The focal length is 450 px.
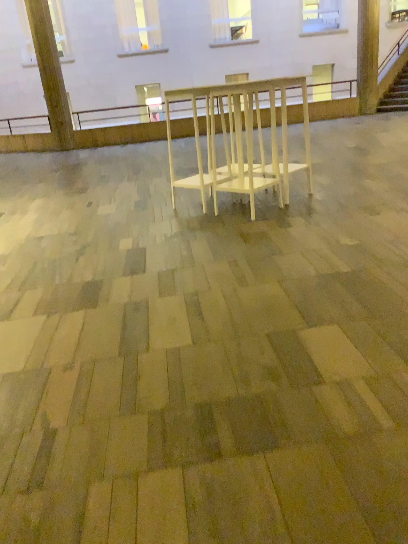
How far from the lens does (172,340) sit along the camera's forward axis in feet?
7.56

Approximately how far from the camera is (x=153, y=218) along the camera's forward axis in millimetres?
4414

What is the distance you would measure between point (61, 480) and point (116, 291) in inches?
60.5

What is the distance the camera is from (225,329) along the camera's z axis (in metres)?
2.35

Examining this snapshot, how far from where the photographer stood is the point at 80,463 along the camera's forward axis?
1584 millimetres

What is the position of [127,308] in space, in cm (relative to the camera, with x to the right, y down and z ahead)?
(-45, 25, 269)

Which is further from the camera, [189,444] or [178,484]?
[189,444]

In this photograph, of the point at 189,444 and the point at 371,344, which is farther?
the point at 371,344

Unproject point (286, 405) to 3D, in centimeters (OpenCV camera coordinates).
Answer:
(33, 55, 176)

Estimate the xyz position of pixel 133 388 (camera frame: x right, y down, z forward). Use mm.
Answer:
(-301, 534, 1956)

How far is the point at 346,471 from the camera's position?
1438 mm

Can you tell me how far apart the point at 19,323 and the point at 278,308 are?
153cm

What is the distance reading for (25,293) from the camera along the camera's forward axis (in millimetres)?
3086

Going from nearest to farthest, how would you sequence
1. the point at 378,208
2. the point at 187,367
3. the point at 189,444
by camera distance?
the point at 189,444
the point at 187,367
the point at 378,208

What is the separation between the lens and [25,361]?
227 centimetres

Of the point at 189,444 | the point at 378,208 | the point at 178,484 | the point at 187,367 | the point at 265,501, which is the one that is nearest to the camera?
the point at 265,501

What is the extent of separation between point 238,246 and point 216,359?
1.51 meters

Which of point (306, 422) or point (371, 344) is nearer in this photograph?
point (306, 422)

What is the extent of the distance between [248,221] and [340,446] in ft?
8.88

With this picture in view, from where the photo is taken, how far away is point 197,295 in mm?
2766

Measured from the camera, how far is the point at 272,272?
2975mm

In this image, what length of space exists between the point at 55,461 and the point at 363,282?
1.93 m

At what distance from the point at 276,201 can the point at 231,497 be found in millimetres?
3413
